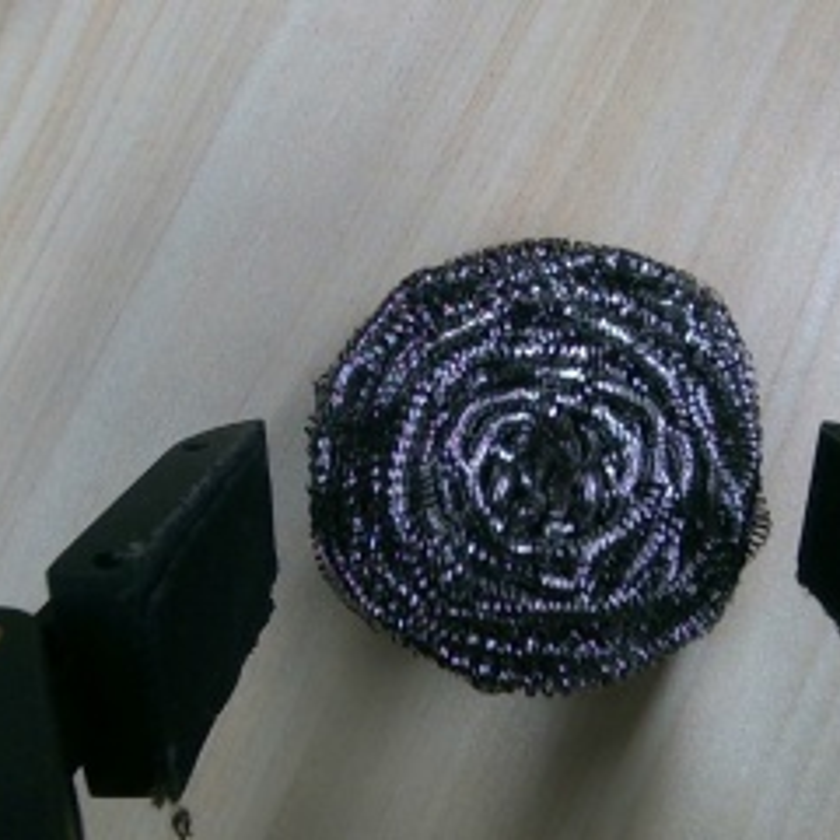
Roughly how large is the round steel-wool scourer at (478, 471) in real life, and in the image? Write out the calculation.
Real size ≈ 5.4 cm
Opposite edges: (309, 482), (756, 453)
Size in pixels = sqrt((756 - 309)^2 + (482 - 453)^2) = 448 px
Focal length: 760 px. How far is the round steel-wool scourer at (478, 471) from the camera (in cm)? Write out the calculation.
Depth = focal length * real size / size in pixels = 760 * 5.4 / 448 = 9.2 cm
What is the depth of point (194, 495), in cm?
7.7
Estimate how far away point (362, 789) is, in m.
0.122
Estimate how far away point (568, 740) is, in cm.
12.3
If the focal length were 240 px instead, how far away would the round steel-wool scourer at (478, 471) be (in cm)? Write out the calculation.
Depth = focal length * real size / size in pixels = 240 * 5.4 / 448 = 2.9 cm
